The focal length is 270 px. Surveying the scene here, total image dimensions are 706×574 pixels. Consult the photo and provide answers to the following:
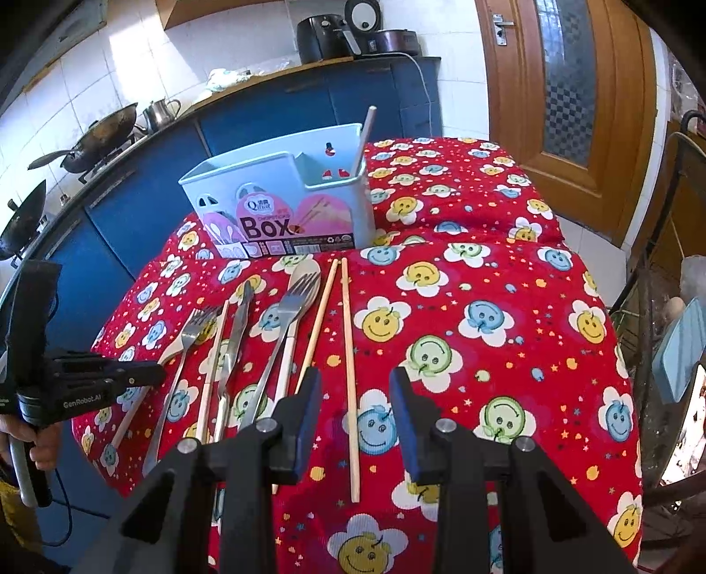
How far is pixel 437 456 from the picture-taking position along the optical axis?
0.067 meters

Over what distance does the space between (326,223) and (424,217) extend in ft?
0.353

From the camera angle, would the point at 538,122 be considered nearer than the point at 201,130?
No

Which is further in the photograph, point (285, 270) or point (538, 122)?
point (538, 122)

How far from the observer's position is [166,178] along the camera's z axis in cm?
53.4

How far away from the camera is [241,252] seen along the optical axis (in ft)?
0.920

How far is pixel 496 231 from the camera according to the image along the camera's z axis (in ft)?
0.825

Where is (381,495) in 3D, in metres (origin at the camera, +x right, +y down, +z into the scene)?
(0.014, 0.098, 0.115)

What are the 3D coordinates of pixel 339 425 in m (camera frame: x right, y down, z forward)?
(-0.008, 0.069, 0.147)

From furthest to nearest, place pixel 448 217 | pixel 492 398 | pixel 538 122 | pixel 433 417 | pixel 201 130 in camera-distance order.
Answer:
pixel 538 122 → pixel 201 130 → pixel 448 217 → pixel 492 398 → pixel 433 417

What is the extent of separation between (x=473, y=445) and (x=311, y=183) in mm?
274

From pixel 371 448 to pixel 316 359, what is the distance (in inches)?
2.81

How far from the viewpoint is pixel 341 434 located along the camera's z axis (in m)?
0.143

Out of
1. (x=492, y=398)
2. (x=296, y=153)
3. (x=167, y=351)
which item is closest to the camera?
(x=492, y=398)

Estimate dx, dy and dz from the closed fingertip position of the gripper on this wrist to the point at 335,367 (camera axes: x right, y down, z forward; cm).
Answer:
(-1.3, 0.3, 4.4)

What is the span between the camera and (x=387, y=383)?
158 mm

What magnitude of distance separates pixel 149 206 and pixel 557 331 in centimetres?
84.1

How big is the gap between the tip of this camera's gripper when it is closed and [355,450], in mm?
41

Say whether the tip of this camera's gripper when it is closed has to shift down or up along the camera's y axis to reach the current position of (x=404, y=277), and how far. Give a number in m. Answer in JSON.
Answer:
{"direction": "up", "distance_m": 0.060}

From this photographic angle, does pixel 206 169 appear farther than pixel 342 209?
Yes

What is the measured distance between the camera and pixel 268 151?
0.241m

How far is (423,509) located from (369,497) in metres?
0.029

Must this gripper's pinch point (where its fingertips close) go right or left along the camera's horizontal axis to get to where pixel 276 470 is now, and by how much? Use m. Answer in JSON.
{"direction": "left", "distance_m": 0.022}

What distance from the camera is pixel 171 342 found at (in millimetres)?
225

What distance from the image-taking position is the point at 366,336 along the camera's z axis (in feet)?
0.601

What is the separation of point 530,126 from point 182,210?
1.476 metres

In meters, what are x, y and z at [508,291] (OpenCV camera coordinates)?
(0.117, -0.012, 0.181)
